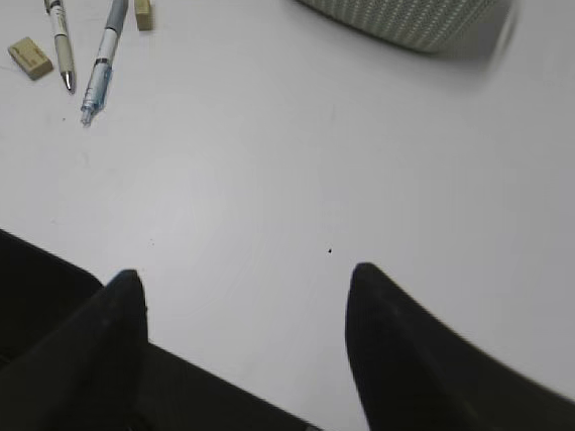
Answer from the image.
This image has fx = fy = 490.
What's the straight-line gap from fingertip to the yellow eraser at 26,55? Roughly 37.7 cm.
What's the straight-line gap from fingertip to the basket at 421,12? Roughly 36.4 cm.
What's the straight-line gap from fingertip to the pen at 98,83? Roughly 34.3 cm.
